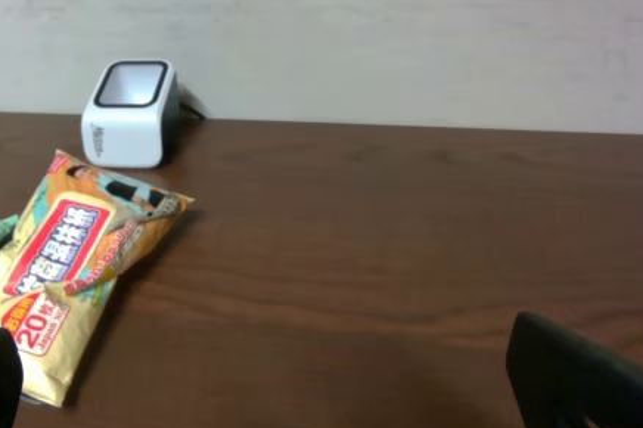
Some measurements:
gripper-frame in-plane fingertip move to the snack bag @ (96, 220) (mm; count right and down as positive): (-114, 90)
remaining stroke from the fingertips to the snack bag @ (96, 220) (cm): 23
